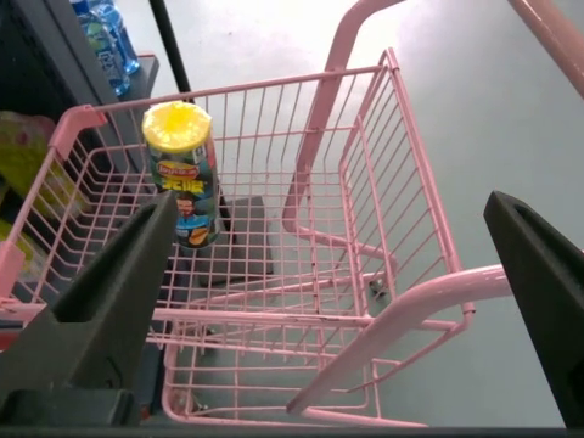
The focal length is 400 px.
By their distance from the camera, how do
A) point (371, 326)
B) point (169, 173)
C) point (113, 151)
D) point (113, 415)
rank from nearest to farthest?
point (113, 415)
point (371, 326)
point (169, 173)
point (113, 151)

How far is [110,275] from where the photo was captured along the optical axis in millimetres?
91

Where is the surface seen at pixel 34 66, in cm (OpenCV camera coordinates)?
(-31.2, -18.6, 48.6)

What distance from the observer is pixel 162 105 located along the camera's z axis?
1.223 feet

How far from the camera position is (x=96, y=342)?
0.243ft

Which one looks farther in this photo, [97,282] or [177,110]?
[177,110]

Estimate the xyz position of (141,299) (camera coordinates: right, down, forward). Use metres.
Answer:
(-0.036, 0.020, 0.097)

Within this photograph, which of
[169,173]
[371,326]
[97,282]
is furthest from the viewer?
[169,173]

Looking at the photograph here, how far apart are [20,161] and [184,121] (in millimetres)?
315

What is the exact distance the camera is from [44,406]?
6.1 cm

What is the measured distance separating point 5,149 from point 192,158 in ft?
1.071

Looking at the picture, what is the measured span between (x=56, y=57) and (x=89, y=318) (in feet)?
1.723

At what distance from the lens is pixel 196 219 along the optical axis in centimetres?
44.3

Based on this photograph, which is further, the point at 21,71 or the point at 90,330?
the point at 21,71

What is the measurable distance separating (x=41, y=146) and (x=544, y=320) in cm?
58.2

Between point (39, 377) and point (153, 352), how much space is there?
825 millimetres

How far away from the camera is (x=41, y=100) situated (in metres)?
0.529

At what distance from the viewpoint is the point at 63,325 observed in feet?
0.248

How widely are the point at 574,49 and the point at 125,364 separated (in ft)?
1.090

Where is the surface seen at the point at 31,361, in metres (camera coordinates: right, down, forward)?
(-0.044, 0.024, 0.068)

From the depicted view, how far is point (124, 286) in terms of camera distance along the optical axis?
88 millimetres

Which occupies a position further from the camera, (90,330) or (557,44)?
(557,44)

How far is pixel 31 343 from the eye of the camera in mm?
72
